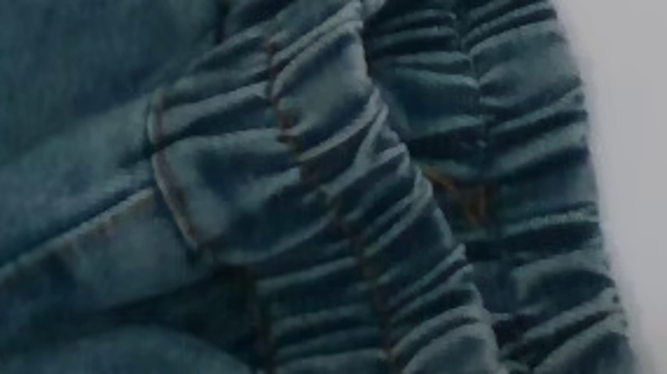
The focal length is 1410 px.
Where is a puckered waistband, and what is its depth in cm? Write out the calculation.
Location: (370, 150)
Opposite edges: (179, 222), (585, 126)
Span in pixels = sqrt((585 - 179)**2 + (222 - 126)**2) = 417 px
True span ~ 7.6 cm
Distance from the camera = focal length * true span / span in pixels = 1410 * 7.6 / 417 = 25.7 cm
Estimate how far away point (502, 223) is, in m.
0.253
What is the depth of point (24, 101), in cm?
31.5
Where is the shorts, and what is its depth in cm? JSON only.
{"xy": [43, 192], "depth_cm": 27.3}
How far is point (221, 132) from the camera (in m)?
0.265
